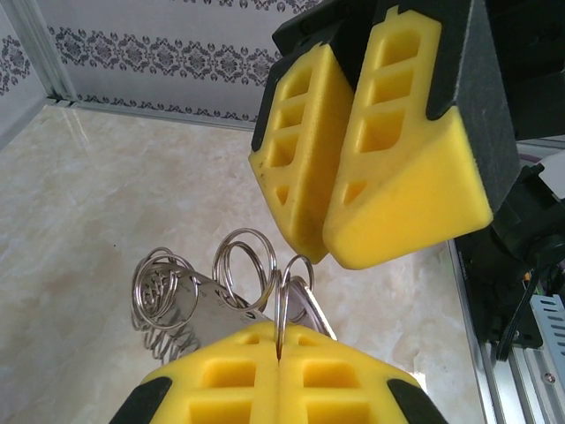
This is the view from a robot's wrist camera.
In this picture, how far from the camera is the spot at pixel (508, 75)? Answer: Looks like 4.2 inches.
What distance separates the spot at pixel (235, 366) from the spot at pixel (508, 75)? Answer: About 4.6 inches apart.
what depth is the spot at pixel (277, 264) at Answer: Looks like 17.5 inches.
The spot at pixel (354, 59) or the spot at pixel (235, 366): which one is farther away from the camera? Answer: I'd go with the spot at pixel (354, 59).
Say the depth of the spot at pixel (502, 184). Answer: Estimated at 3.4 inches.
